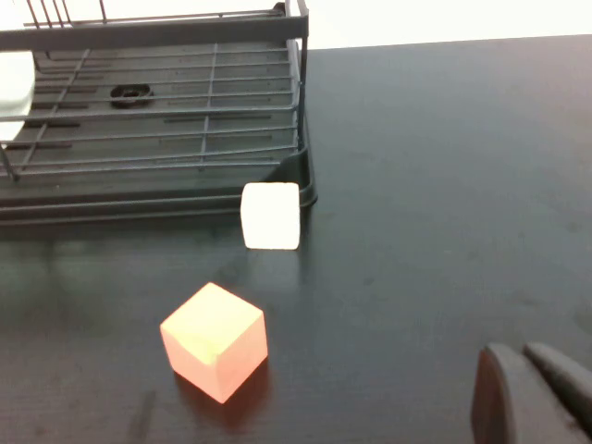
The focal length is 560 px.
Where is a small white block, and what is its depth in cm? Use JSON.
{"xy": [270, 205], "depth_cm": 35.9}
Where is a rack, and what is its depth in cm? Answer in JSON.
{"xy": [159, 113], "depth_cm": 43.2}
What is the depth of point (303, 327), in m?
0.33
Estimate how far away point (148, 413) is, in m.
0.28
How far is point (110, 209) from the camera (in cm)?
39.7
